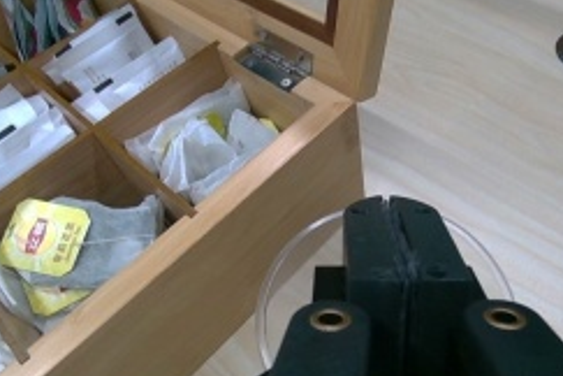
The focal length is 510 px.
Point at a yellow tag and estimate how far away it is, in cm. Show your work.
Pixel: (40, 244)
Edge pixels: (9, 226), (78, 248)
Span in the image = √((78 - 9)² + (248 - 226)²) = 72 px
Physical span ≈ 3.0 cm
Distance from the camera = focal length × physical span / span in the image = 510 × 3.0 / 72 = 21.2 cm
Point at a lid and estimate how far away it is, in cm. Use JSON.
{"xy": [311, 8], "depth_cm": 22.0}
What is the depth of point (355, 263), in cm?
8.5
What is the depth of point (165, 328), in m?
0.19
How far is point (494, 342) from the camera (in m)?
0.07
